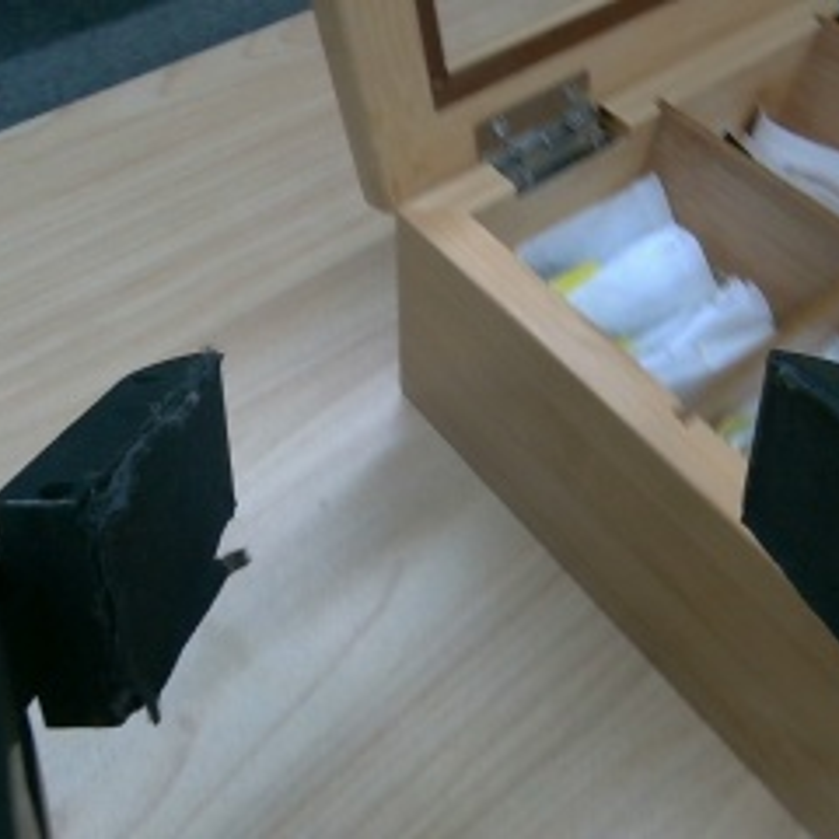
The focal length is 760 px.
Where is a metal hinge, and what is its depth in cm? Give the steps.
Pixel: (547, 131)
Opposite edges: (526, 101), (560, 170)
Size in the image = √((560 - 526)² + (170 - 101)²) = 77 px
True size ≈ 1.9 cm
Depth = focal length × true size / size in the image = 760 × 1.9 / 77 = 18.8 cm
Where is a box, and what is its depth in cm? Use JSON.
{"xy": [606, 463], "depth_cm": 16.0}
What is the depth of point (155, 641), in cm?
7.8
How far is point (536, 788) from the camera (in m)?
0.177
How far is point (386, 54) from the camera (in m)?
0.159
